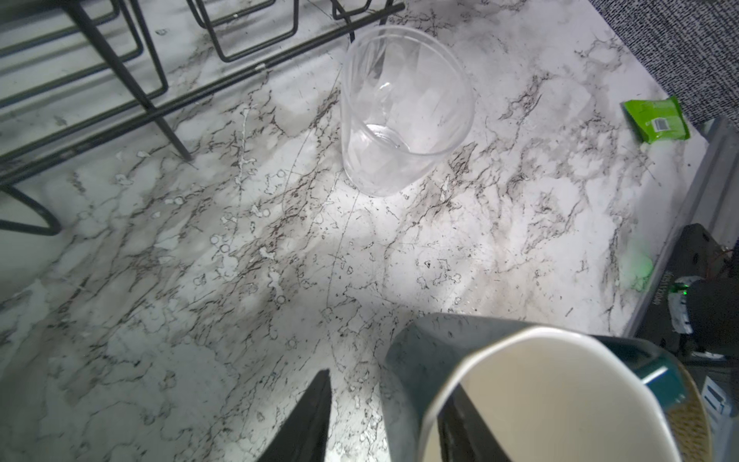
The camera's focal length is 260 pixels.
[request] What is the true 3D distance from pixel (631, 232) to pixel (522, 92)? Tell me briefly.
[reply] Straight-line distance, pixel (631, 232) to pixel (522, 92): 0.174 meters.
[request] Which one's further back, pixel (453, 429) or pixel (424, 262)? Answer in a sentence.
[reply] Comparing how far pixel (453, 429) and pixel (424, 262) are from the camera, the farther is pixel (424, 262).
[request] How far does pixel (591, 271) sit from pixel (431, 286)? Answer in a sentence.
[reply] The 3D distance between pixel (431, 286) and pixel (591, 271) comes to 0.164 meters.
